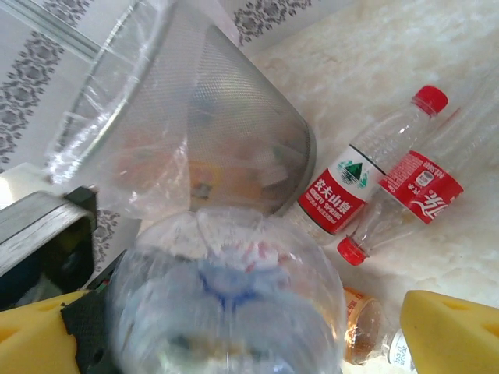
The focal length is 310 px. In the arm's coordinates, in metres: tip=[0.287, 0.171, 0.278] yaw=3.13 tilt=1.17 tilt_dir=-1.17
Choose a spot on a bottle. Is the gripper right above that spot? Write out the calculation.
Bottle: at (429, 178)
Going straight down, the gripper lands at: (465, 350)
Offset right in the image ≈ 0.028 m (measured parallel to the ground, though from here the point appears left of the landing spot)
Offset up in the image ≈ 0.134 m
Image right, in the arm's axes = (cos(yaw), sin(yaw)) = (cos(3.13), sin(3.13)) = (-1.000, 0.012)
Image up, in the arm's axes = (-sin(yaw), cos(yaw)) = (-0.012, -1.000)
Move = offset right * image right + offset up * image up = 0.028 * (-1.000, 0.012) + 0.134 * (-0.012, -1.000) = (-0.030, -0.134) m
Target = tip + move = (0.287, 0.171) + (-0.030, -0.134) = (0.257, 0.037) m
Distance to move = sqrt((-0.030)^2 + (-0.134)^2) = 0.137 m
Lined up (within 0.02 m)? 0.137 >= 0.02, so no
